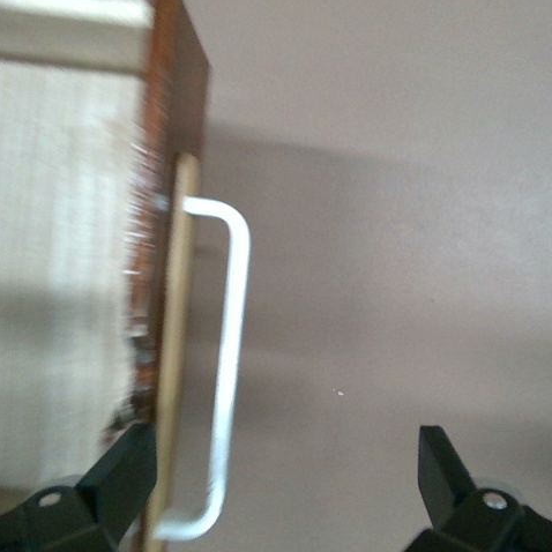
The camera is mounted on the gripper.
fingertips to the handle under 20 centimetres?
(A) No (B) Yes
-> B
